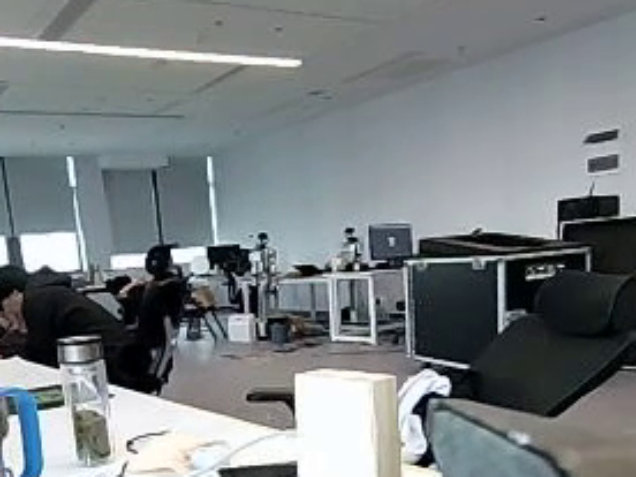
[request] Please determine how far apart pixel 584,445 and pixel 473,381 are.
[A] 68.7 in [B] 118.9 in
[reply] A
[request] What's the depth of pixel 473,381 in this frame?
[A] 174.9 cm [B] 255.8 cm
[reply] A
